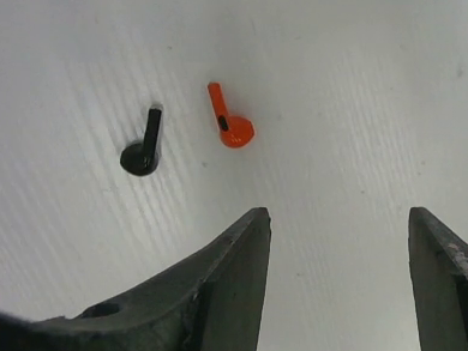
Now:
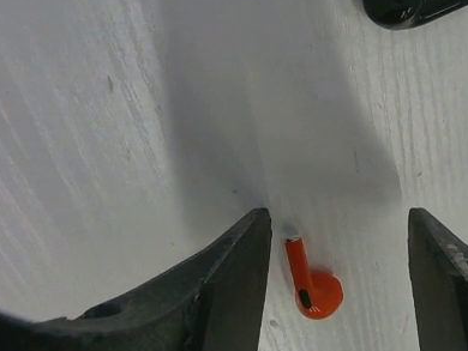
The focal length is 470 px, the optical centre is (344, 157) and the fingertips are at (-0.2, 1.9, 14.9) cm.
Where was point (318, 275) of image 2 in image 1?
[234, 116]
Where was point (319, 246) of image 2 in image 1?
[232, 89]
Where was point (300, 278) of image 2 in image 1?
[220, 109]
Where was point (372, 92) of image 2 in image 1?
out of view
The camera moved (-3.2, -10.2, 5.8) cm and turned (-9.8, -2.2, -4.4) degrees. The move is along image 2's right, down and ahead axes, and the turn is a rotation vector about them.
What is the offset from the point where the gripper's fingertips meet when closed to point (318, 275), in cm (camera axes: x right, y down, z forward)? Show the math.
Match in image 1: (234, 116)
Lens distortion: small
Without the rotation = (234, 116) rotated by (9.8, 2.2, 4.4) degrees = (256, 26)
Shift in y = 26 - 275 = -249 px
Pixels from centre = 26 - 157 = -131 px
Depth = (focal length · move down - pixels from centre · move ahead) / shift = (470 · (-10.2) - (-131) · 5.8) / (-249) = (-4794 - (-759.8)) / (-249) = -4034.2 / (-249) = 16.2 cm
Right of the camera = (x - centre x) · depth / focal length = (318 - 344) · 16.2 / 470 = -0.9 cm
Down from the camera = (y - centre y) · depth / focal length = (275 - 157) · 16.2 / 470 = 4.1 cm
From the fingertips = (right, down, depth) - fingertips = (-0.9, 4.1, 16.2) - (-0.2, 1.9, 14.9) = (-0.7, 2.2, 1.3) cm
Between the fingers? no
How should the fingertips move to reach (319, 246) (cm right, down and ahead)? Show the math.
Match in image 1: (232, 89)
Lens distortion: small
Without the rotation = (232, 89) rotated by (9.8, 2.2, 4.4) degrees = (256, -3)
Shift in y = -3 - 246 = -249 px
Pixels from centre = -3 - 157 = -160 px
Depth = (focal length · move down - pixels from centre · move ahead) / shift = (470 · (-10.2) - (-160) · 5.8) / (-249) = (-4794 - (-928)) / (-249) = -3866 / (-249) = 15.5 cm
Right of the camera = (x - centre x) · depth / focal length = (319 - 344) · 15.5 / 470 = -0.8 cm
Down from the camera = (y - centre y) · depth / focal length = (246 - 157) · 15.5 / 470 = 2.9 cm
From the fingertips = (right, down, depth) - fingertips = (-0.8, 2.9, 15.5) - (-0.2, 1.9, 14.9) = (-0.6, 1.0, 0.6) cm
Between the fingers? maybe
